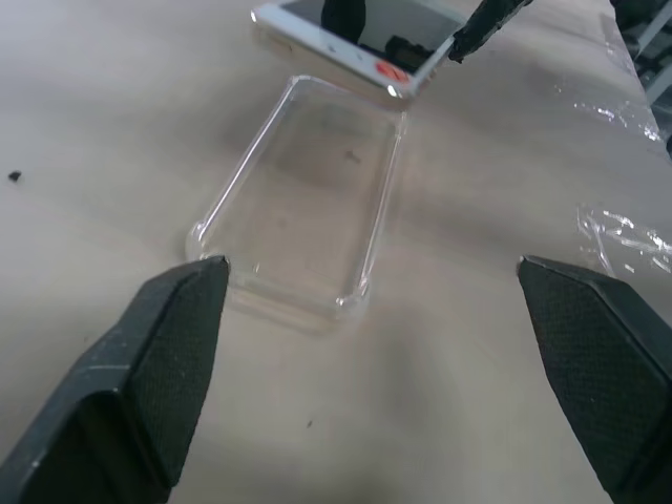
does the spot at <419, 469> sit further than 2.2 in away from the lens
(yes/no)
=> yes
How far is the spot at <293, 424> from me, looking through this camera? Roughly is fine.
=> 0.10 m
